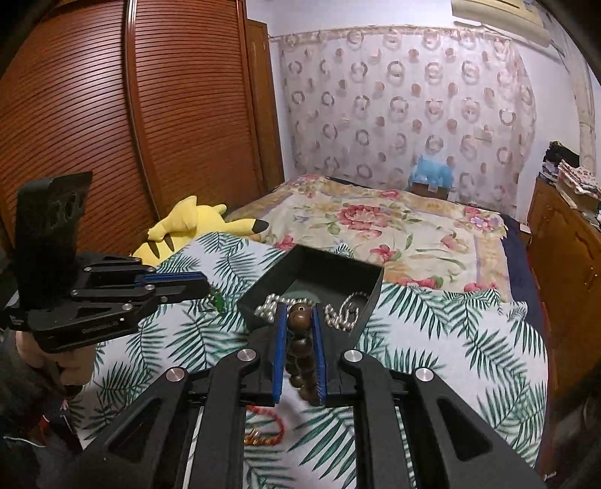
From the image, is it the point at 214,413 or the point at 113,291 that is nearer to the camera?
the point at 214,413

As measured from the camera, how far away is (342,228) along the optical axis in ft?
3.333

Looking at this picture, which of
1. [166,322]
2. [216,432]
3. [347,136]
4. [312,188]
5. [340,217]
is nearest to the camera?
[216,432]

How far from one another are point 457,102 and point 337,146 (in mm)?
1197

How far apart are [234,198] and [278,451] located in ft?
4.156

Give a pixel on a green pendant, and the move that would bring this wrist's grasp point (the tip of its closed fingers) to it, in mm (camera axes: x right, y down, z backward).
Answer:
(219, 301), offset (-83, 12, -94)

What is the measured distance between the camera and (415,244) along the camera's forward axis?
86.9 centimetres

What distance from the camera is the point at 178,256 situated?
0.441m

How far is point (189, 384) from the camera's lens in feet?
0.207

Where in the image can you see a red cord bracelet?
(269,425)

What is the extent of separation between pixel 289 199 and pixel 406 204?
650 mm

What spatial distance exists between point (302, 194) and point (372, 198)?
407mm

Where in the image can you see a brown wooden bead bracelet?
[301, 339]

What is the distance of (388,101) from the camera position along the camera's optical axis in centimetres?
150.7

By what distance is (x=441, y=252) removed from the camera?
31.36 inches

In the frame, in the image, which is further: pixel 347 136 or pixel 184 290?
pixel 347 136

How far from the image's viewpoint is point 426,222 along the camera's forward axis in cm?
99.6

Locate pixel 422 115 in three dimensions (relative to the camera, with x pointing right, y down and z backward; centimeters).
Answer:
(99.3, -111.0, -142.8)

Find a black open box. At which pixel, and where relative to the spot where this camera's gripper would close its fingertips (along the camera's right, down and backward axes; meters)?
(372,299), offset (0.080, 0.015, -0.117)

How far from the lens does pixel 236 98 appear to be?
1.054 meters

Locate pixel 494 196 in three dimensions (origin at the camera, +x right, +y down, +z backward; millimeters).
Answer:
(1602, -470, -1360)
